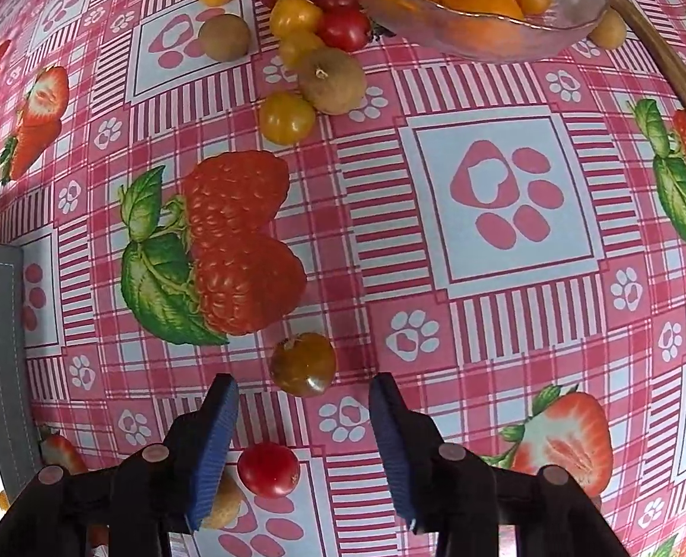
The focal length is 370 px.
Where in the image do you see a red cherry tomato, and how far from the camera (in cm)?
(268,470), 11.4 cm

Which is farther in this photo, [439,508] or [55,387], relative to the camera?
[55,387]

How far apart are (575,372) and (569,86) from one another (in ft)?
0.412

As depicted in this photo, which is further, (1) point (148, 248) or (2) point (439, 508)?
(1) point (148, 248)

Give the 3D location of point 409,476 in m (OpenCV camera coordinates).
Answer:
(0.016, 0.043, 0.071)

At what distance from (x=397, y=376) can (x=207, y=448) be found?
0.239 ft

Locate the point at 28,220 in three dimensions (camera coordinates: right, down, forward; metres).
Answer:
(-0.181, -0.036, 0.152)

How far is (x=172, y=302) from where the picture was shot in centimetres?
13.9

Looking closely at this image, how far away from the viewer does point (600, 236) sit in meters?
0.123

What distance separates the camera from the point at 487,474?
68mm

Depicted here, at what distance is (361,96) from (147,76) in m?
0.118

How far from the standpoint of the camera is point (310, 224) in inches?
5.32

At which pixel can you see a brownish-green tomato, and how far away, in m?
(304, 365), 0.114 m

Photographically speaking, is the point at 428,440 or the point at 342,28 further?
the point at 342,28

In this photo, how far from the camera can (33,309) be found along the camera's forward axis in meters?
0.148

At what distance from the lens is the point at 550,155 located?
128 mm

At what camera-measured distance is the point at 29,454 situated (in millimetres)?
132

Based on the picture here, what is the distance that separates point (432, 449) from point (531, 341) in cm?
6.9

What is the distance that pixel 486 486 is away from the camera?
0.065m
